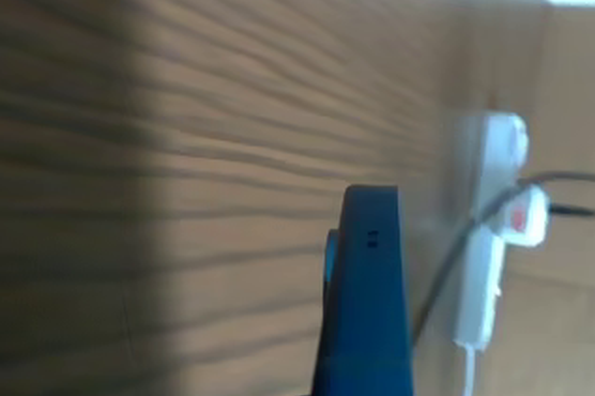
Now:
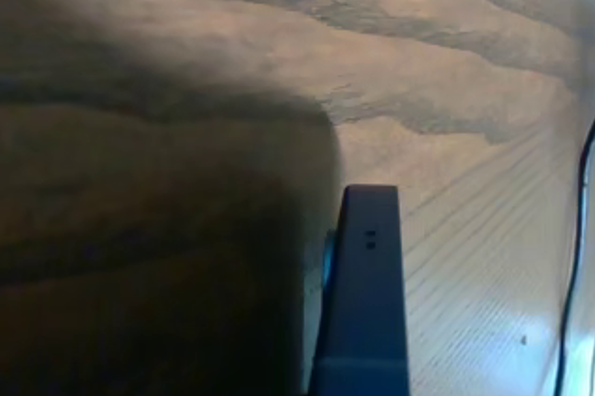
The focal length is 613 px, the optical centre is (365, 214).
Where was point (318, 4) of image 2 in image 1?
[210, 356]
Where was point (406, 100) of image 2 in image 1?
[258, 384]
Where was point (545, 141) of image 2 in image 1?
hidden
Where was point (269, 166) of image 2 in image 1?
out of view
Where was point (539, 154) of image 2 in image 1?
hidden
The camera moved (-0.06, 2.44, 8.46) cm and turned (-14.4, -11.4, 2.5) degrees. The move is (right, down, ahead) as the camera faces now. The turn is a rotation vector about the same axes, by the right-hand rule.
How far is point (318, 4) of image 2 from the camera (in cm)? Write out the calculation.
Same point in image 1: (210, 356)
Lens distortion: small
Corrected for the turn = (210, 356) rotated by (14.4, 11.4, -2.5) degrees = (341, 201)
Shift in y = 201 - 4 = 197 px
Pixels from centre = 201 - 214 = -13 px
Depth = (focal length * move down - pixels from centre * move ahead) / shift = (613 * 2.44 - (-13) * 8.46) / 197 = (1495.72 - (-109.98)) / 197 = 1605.7 / 197 = 8.2 cm
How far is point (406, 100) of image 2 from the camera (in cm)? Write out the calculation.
Same point in image 1: (258, 384)
Lens distortion: small
Corrected for the turn = (258, 384) rotated by (14.4, 11.4, -2.5) degrees = (387, 226)
Shift in y = 226 - 100 = 126 px
Pixels from centre = 226 - 214 = 12 px
Depth = (focal length * move down - pixels from centre * move ahead) / shift = (613 * 2.44 - 12 * 8.46) / 126 = (1495.72 - 101.52) / 126 = 1394.2 / 126 = 11.1 cm
